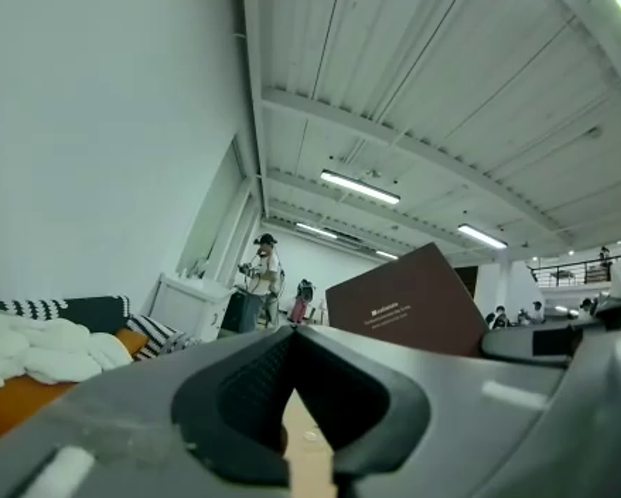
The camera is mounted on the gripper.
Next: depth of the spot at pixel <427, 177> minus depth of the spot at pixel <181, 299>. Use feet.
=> 3.6
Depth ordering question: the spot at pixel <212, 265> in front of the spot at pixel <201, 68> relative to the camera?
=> No.
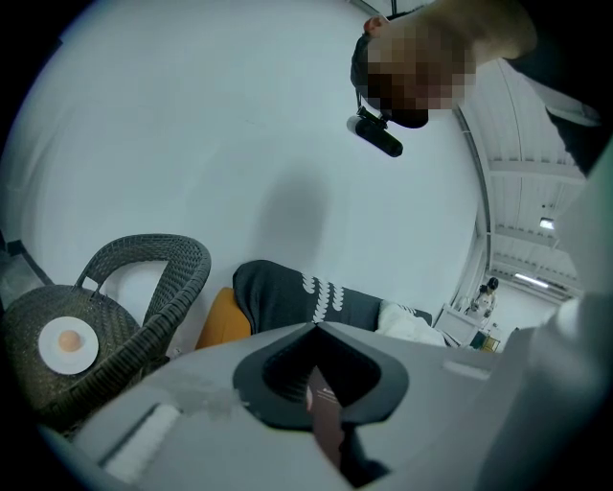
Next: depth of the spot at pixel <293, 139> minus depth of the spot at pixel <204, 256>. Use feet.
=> 0.6
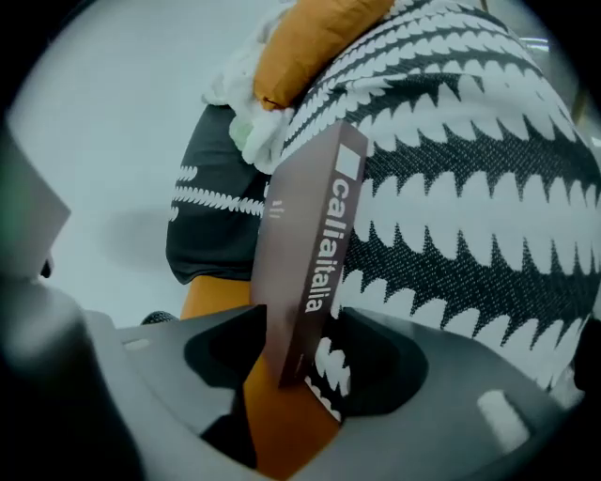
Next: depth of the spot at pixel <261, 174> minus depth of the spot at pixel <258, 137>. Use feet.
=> 0.4
